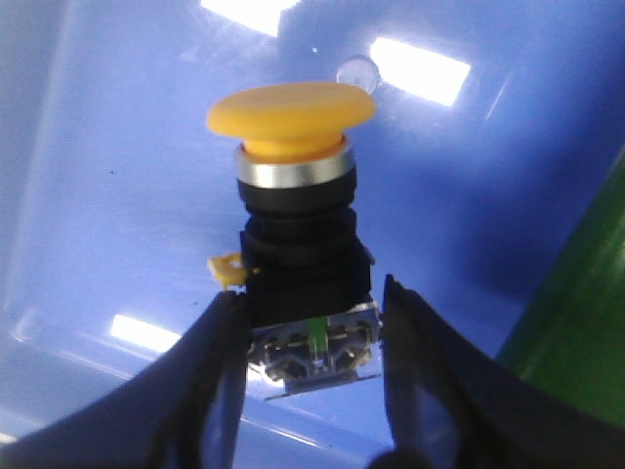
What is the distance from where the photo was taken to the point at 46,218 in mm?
207

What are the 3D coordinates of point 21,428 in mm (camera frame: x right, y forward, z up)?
(-127, 210, -94)

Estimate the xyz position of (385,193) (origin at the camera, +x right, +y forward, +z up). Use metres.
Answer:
(0.029, 0.193, 0.008)

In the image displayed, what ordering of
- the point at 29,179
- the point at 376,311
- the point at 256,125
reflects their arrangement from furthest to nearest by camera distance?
the point at 29,179
the point at 376,311
the point at 256,125

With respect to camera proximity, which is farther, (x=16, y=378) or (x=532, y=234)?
(x=16, y=378)

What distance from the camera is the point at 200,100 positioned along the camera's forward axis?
0.185 meters

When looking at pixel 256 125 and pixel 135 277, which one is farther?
pixel 135 277

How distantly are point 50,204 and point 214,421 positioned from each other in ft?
0.506

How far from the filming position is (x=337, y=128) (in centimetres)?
11.0

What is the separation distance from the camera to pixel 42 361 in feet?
0.750

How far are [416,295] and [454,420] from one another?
3.7 centimetres

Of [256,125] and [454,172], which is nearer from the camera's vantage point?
[256,125]

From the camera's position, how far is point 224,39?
0.177m

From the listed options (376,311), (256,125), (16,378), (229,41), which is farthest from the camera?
(16,378)

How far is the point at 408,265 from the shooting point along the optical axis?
0.668 feet

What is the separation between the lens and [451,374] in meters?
0.081

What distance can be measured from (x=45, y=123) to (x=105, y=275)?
0.228ft

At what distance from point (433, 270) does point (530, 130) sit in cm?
6.7

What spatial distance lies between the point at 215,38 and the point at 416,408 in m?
0.143

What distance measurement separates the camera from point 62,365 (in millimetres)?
230

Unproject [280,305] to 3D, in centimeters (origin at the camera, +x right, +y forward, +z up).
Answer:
(-0.8, 11.5, -2.2)

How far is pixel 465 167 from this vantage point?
0.187 meters

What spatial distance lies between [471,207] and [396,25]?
0.247 ft
